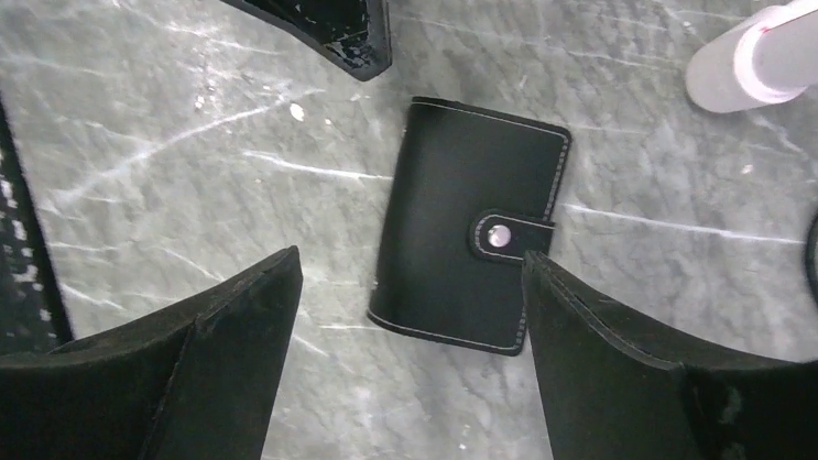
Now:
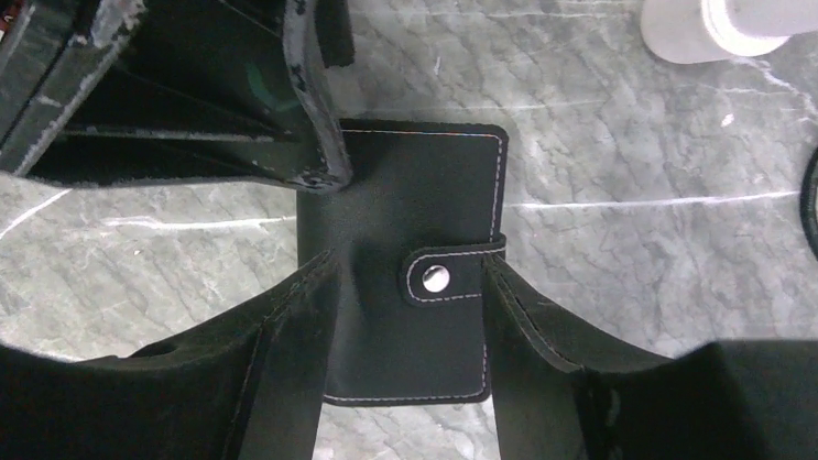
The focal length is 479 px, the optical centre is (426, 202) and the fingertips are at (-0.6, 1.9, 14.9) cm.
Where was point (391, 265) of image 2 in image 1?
[465, 217]
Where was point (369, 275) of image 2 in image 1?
[444, 222]
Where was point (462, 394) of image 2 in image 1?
[499, 346]
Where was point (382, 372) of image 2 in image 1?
[437, 310]
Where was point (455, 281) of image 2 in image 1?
[514, 242]
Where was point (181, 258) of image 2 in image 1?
[290, 192]
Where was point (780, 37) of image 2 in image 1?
[794, 89]
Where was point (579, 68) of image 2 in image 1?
[632, 105]
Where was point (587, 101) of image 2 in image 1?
[634, 132]
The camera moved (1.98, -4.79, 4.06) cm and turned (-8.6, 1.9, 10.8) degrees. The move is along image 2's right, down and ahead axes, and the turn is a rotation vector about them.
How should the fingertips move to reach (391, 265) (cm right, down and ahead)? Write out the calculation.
In image 1: (465, 217)
Lens distortion: small
Without the rotation = (465, 217) rotated by (8.6, -1.9, -10.8) degrees = (445, 139)
Disparity in y = 139 - 265 = -126 px
Pixels from centre = 139 - 202 = -63 px
Depth = (focal length × move down - pixels from centre × move ahead) / disparity = (479 × (-4.79) - (-63) × 4.06) / (-126) = (-2294.41 - (-255.78)) / (-126) = -2038.63 / (-126) = 16.2 cm
Right of the camera = (x - centre x) × depth / focal length = (391 - 426) × 16.2 / 479 = -1.2 cm
Down from the camera = (y - centre y) × depth / focal length = (265 - 202) × 16.2 / 479 = 2.1 cm
Offset = (right, down, depth) - fingertips = (-1.2, 2.1, 16.2) - (-0.6, 1.9, 14.9) = (-0.6, 0.2, 1.3) cm
If I closed now, would that point be between the fingertips? maybe
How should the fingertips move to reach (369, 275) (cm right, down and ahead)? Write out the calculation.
In image 1: (444, 222)
Lens distortion: small
Without the rotation = (444, 222) rotated by (8.6, -1.9, -10.8) degrees = (425, 148)
Disparity in y = 148 - 275 = -127 px
Pixels from centre = 148 - 202 = -54 px
Depth = (focal length × move down - pixels from centre × move ahead) / disparity = (479 × (-4.79) - (-54) × 4.06) / (-127) = (-2294.41 - (-219.24)) / (-127) = -2075.17 / (-127) = 16.3 cm
Right of the camera = (x - centre x) × depth / focal length = (369 - 426) × 16.3 / 479 = -1.9 cm
Down from the camera = (y - centre y) × depth / focal length = (275 - 202) × 16.3 / 479 = 2.5 cm
Offset = (right, down, depth) - fingertips = (-1.9, 2.5, 16.3) - (-0.6, 1.9, 14.9) = (-1.3, 0.6, 1.4) cm
If I closed now, would that point be between the fingertips? maybe
